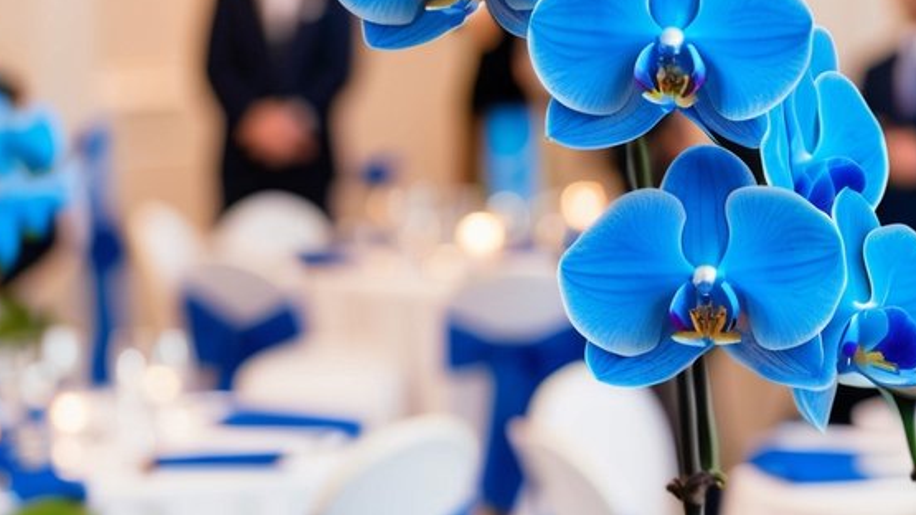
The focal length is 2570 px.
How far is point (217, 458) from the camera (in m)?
4.707
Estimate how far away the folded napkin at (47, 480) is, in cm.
434.0
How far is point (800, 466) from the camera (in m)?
4.602
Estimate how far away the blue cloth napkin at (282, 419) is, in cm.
516.4
